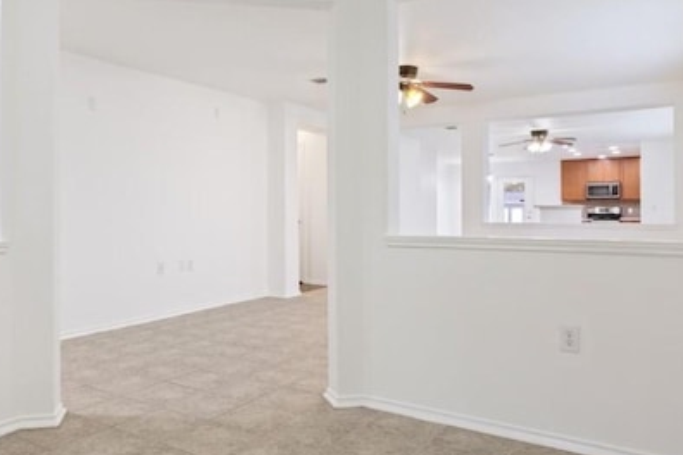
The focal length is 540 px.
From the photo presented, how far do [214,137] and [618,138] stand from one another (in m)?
8.13

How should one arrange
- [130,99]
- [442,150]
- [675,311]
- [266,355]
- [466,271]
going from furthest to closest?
[442,150] > [130,99] > [266,355] > [466,271] > [675,311]

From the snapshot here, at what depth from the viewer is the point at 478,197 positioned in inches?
305

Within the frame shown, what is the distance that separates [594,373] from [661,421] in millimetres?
289

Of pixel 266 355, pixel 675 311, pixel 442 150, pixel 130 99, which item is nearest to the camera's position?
pixel 675 311

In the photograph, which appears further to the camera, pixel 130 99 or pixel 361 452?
pixel 130 99

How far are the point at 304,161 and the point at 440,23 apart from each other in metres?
4.58

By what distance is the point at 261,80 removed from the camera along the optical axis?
5.66 m

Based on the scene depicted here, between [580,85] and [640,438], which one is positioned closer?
[640,438]

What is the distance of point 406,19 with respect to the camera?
13.7ft

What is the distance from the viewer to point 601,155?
44.2 ft

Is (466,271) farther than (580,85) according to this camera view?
No

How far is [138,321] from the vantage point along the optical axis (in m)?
5.10

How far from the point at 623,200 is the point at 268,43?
11.4 meters

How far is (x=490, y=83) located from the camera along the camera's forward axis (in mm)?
6384

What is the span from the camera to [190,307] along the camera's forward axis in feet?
19.0

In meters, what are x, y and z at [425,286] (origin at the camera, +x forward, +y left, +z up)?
(2.98, -0.43, -0.31)

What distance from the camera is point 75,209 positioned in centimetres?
450

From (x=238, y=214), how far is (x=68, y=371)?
10.8ft

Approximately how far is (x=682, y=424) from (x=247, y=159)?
5.18 m

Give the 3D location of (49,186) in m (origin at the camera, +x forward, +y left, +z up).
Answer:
(2.63, 1.53, 0.21)

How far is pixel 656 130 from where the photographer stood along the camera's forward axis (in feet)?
32.0

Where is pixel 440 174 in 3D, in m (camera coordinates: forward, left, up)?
(13.11, -2.29, 1.28)
